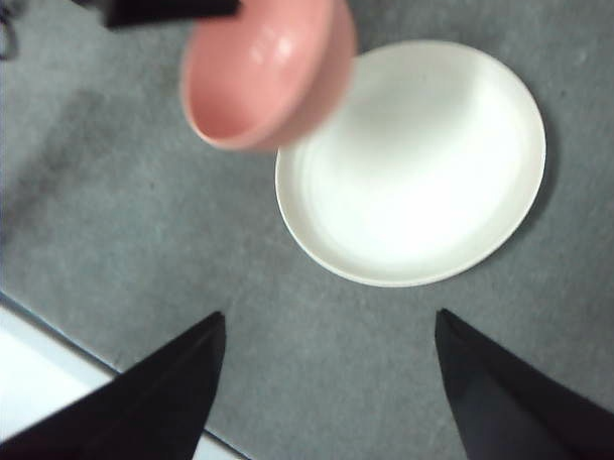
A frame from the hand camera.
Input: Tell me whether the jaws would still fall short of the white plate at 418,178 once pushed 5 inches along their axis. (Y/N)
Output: Y.
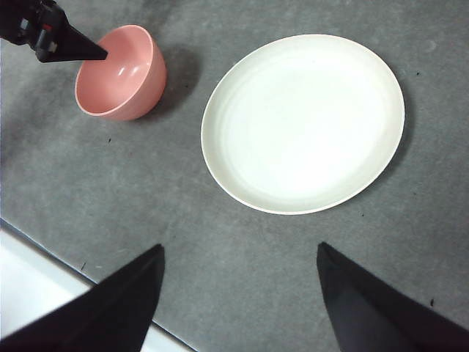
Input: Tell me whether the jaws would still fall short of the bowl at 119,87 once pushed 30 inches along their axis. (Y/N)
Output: N.
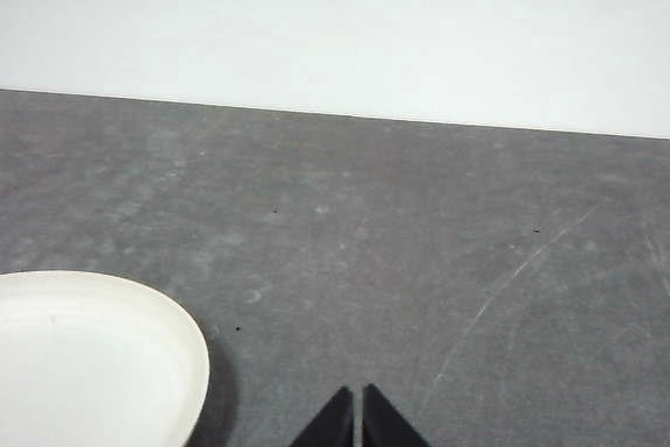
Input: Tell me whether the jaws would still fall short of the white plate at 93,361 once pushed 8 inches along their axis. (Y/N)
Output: N.
